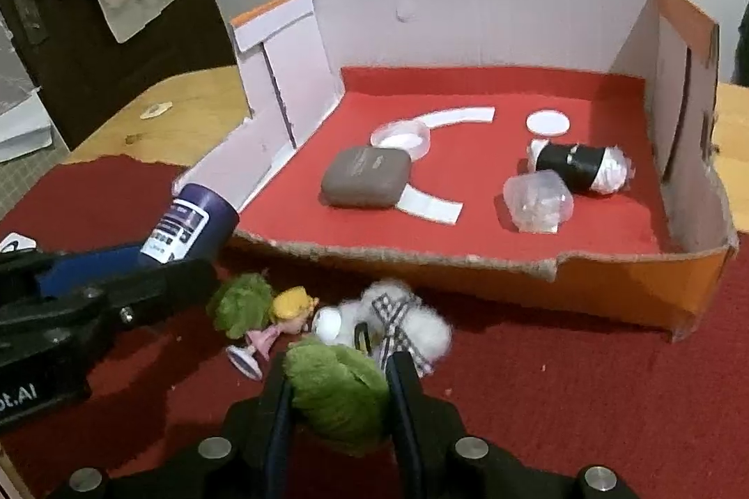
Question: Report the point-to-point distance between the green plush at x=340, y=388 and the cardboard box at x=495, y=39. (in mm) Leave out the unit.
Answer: 294

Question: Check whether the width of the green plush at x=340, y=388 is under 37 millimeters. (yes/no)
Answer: Yes

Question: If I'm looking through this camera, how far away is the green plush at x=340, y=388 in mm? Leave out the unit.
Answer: 100

